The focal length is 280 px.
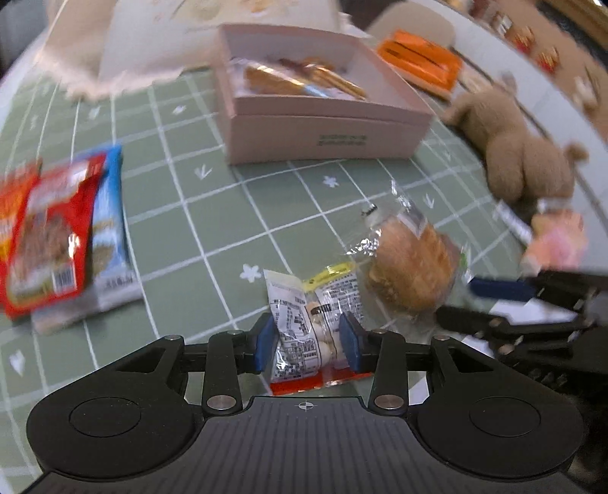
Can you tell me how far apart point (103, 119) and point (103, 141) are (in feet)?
0.137

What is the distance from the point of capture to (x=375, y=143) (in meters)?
0.255

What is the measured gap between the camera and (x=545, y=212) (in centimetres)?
30.2

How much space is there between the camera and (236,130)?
195 millimetres

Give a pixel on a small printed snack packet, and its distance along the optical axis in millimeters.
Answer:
(304, 314), 151 millimeters

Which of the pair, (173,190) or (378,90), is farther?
(378,90)

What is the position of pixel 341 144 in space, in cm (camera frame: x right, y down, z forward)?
(3.3, -9.6, 24.3)

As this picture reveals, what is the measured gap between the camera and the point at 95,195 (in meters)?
0.163

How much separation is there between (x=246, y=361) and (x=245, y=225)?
12.6 cm

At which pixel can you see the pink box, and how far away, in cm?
[323,133], 22.4 cm

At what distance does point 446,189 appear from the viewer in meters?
0.285

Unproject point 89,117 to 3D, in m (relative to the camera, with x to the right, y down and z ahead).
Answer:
(-0.238, -0.147, 0.219)

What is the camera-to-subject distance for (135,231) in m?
0.178

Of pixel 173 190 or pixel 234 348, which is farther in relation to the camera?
pixel 173 190

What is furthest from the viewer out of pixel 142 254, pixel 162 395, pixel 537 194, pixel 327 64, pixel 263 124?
pixel 327 64

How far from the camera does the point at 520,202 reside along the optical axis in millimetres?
314

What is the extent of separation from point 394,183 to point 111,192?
0.821 ft

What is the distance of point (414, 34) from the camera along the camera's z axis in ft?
2.939

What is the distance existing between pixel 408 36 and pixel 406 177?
0.319 m
